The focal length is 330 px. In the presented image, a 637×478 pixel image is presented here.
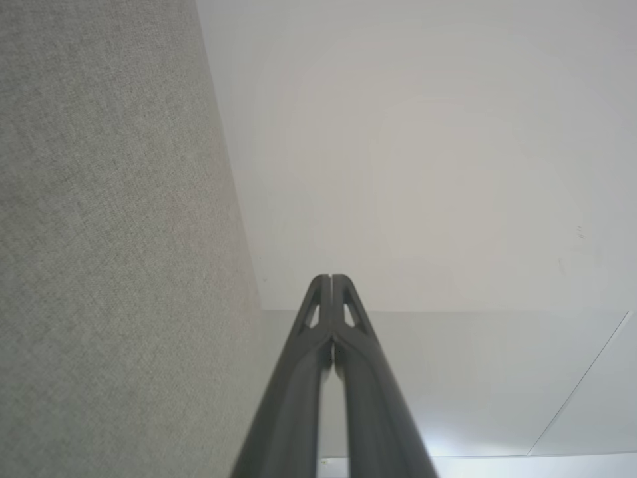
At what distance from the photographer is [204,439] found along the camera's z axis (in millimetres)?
292

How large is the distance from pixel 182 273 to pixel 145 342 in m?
0.058

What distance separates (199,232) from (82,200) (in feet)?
0.407

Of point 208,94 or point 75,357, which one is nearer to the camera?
point 75,357

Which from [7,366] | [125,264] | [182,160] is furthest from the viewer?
[182,160]

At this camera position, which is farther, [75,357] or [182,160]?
[182,160]

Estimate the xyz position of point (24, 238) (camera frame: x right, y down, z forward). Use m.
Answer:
(-0.119, 0.000, 0.131)

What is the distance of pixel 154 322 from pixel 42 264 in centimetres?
8.9

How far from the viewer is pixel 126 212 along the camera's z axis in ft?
0.622

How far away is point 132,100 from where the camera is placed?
0.640ft

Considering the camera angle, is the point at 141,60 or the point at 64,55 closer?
the point at 64,55

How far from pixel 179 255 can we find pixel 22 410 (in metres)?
0.129

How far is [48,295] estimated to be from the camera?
0.142m

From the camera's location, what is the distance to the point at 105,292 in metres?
0.174

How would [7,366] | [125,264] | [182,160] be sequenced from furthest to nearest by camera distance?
[182,160] > [125,264] > [7,366]

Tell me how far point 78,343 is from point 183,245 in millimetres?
106

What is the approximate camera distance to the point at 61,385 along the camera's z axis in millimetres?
150

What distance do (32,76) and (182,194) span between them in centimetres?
12.7

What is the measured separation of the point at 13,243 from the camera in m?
0.127

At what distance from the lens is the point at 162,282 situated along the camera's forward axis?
225mm

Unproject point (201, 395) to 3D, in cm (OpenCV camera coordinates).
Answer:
(-10.1, 13.5, 28.3)

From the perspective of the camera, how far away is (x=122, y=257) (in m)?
0.185

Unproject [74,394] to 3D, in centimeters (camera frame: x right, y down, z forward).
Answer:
(-11.8, 7.5, 15.7)
